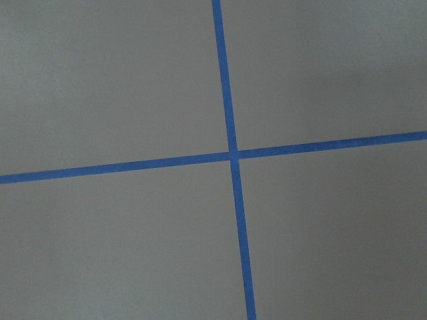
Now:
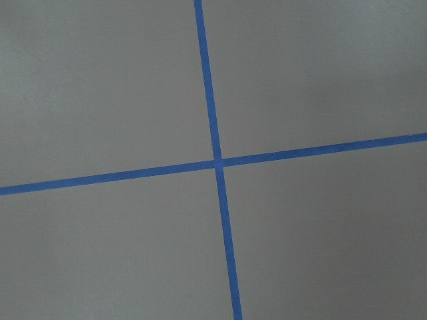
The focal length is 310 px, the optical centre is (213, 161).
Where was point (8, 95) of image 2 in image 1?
[8, 77]
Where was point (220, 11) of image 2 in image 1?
out of view
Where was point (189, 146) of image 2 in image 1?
[203, 136]
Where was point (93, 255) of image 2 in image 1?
[100, 250]
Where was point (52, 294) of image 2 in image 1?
[56, 289]
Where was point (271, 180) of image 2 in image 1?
[289, 174]
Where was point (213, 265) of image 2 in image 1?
[226, 262]
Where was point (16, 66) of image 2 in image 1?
[17, 46]
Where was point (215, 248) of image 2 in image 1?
[229, 245]
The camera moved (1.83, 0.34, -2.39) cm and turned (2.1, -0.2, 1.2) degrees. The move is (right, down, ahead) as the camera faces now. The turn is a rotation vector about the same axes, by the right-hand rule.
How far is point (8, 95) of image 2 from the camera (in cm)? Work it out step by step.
Same point in image 1: (8, 77)
Lens distortion: small
With the camera's turn undone = (8, 77) rotated by (-2.1, 0.2, -1.2) degrees = (10, 93)
Disparity in x = 10 - 8 = 2 px, too small to triangulate
Estimated depth ≈ 39.2 cm
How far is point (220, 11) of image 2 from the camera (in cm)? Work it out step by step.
Same point in image 1: out of view, so can't triangulate
Estimated depth ≈ 39.3 cm
